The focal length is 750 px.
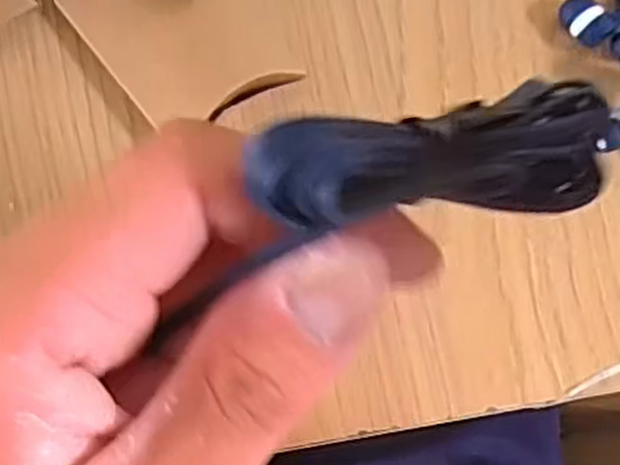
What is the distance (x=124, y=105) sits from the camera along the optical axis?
0.284m

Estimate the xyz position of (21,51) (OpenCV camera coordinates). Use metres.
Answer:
(-0.111, -0.070, 0.285)

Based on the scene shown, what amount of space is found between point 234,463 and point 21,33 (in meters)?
0.227

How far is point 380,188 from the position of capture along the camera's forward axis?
4.32 inches

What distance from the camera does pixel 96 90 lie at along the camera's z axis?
285 mm

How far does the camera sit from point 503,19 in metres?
0.313

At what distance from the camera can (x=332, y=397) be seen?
0.276 meters

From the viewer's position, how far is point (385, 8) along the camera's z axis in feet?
1.010

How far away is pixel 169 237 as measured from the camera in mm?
115

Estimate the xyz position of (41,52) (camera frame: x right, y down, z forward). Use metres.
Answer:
(-0.104, -0.069, 0.286)

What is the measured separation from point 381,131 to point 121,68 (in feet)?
0.609

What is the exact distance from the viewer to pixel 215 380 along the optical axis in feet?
0.371

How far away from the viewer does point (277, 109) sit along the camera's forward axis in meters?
0.292

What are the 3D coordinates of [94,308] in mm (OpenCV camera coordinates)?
(-33, 11, 110)
